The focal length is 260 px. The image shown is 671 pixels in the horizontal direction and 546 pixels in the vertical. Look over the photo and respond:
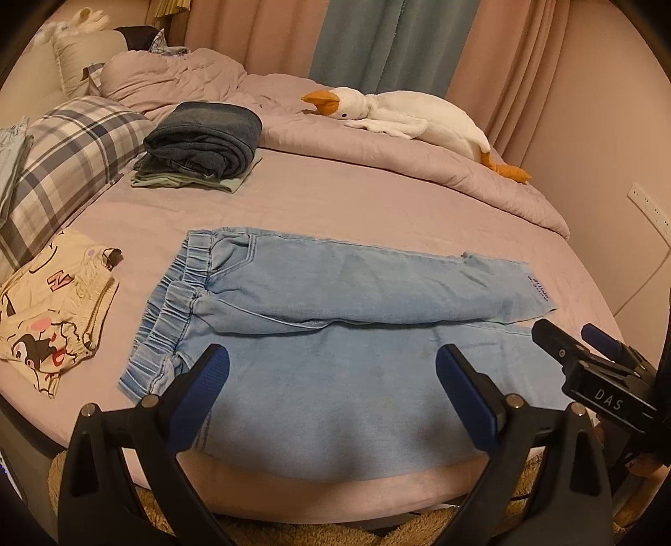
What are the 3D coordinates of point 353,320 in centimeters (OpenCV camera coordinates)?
(1.9, 5.1, 27.6)

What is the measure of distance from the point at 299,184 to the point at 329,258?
0.227 metres

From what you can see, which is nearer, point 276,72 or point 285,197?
point 285,197

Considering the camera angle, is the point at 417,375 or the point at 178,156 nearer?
the point at 417,375

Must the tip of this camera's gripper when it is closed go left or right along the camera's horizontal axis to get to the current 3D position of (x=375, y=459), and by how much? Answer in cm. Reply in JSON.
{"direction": "right", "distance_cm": 3.6}

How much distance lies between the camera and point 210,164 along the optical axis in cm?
37.9

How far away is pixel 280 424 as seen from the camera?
19.2 centimetres

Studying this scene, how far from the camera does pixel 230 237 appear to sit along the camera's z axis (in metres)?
0.320

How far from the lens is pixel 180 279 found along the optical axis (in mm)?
256

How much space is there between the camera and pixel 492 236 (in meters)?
0.547

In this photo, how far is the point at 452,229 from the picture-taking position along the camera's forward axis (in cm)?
51.3

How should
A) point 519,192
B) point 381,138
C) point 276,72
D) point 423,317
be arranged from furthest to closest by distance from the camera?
1. point 276,72
2. point 519,192
3. point 381,138
4. point 423,317

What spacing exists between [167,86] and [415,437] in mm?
1024

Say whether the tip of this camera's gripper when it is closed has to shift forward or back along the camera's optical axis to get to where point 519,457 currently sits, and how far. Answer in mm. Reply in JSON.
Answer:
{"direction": "back", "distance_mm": 90}

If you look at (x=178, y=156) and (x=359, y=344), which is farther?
(x=178, y=156)

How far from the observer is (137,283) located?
0.820 feet

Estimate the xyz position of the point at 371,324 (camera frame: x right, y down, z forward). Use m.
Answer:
(0.041, 0.059, 0.292)

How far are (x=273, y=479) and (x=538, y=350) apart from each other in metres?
0.423

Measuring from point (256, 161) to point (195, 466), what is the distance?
55.9 centimetres

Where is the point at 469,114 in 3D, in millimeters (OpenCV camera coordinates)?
(839, -998, 1226)

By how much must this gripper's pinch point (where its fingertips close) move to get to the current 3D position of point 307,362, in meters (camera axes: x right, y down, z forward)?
(-0.028, 0.053, 0.111)

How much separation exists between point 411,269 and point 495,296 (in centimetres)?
13.6

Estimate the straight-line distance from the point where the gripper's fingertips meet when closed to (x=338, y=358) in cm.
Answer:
13.3

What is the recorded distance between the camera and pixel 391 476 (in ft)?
0.573

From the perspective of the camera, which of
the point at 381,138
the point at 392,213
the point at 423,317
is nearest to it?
the point at 423,317

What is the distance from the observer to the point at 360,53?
3.252 ft

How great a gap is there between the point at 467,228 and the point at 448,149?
0.424 meters
